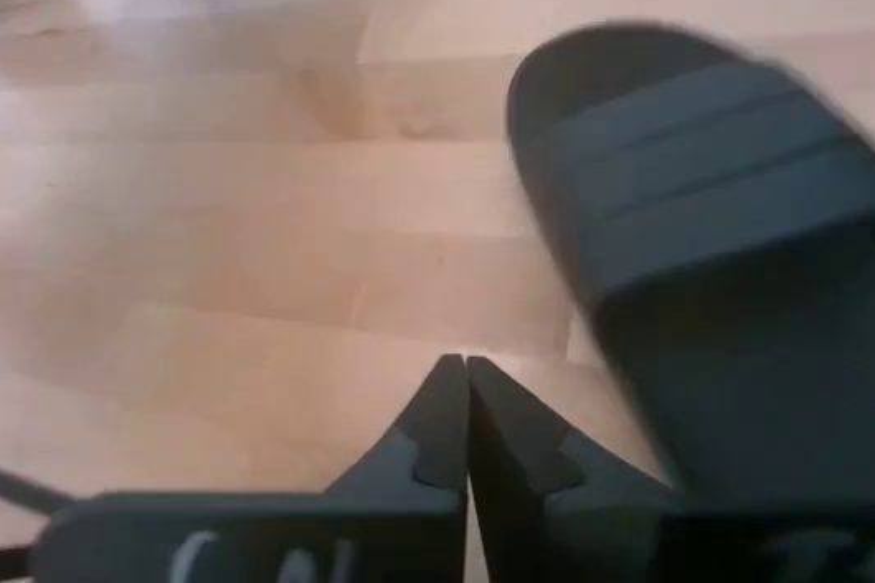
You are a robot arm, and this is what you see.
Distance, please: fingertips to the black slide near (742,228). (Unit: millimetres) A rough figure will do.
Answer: 85
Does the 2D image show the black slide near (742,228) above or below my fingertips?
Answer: above
